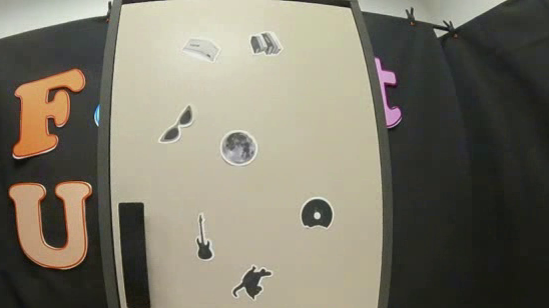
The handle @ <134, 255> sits 354 mm from the camera.
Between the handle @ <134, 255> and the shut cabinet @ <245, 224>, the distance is 145 mm.
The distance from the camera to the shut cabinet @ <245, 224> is 392 mm.
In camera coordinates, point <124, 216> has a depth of 359 mm.
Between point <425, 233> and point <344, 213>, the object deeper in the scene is point <425, 233>.
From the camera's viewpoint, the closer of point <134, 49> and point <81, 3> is point <134, 49>.
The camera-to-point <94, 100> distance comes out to 879 mm.
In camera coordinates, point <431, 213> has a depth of 1101 mm.
